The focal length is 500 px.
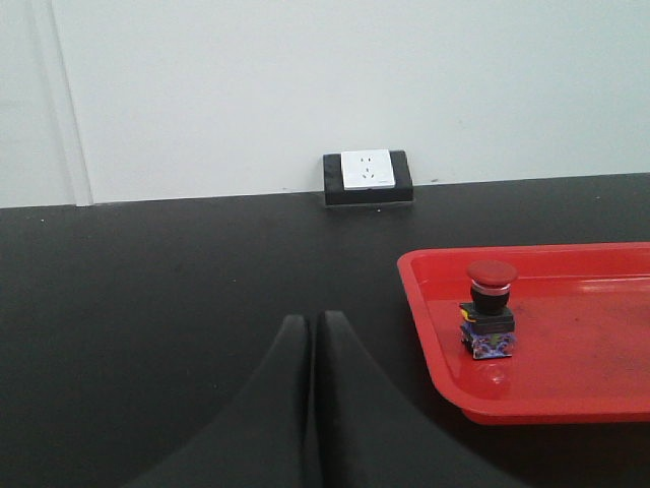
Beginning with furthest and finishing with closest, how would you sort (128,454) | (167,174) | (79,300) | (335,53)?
(167,174), (335,53), (79,300), (128,454)

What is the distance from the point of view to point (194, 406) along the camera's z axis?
389 mm

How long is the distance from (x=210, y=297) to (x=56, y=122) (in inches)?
20.67

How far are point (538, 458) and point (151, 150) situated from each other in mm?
768

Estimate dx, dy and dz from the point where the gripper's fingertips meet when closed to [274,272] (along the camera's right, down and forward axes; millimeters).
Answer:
(-50, 33, 485)

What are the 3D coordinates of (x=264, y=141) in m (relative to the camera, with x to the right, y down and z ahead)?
(-0.091, -0.141, 0.892)

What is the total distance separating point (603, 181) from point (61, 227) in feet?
2.998

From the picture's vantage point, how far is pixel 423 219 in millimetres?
755

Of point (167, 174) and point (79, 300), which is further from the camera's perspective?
point (167, 174)

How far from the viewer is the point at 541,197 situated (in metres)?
0.821

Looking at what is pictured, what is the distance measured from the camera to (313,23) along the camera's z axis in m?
0.827

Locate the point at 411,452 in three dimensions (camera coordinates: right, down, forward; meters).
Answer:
(0.012, 0.030, 0.066)

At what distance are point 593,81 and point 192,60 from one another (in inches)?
26.83

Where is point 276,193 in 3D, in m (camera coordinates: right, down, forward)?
(-0.072, -0.051, 0.924)

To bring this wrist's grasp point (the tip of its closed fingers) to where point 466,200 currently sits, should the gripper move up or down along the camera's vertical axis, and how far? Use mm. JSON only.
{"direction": "up", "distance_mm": 63}

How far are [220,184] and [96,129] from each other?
0.231 m

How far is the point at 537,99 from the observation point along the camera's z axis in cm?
87.4

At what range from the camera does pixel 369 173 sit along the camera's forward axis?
0.850 metres

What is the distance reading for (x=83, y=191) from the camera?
0.916m

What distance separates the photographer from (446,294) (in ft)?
1.716

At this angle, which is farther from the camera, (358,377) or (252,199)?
(252,199)

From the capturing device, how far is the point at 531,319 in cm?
47.1

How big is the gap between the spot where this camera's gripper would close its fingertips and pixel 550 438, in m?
0.292

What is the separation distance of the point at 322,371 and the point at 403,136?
82.3cm

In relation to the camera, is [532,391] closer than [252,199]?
Yes

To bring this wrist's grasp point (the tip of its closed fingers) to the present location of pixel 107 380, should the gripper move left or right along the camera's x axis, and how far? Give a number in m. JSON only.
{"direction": "left", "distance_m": 0.176}

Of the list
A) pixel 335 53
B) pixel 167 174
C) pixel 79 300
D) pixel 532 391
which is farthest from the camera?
pixel 167 174
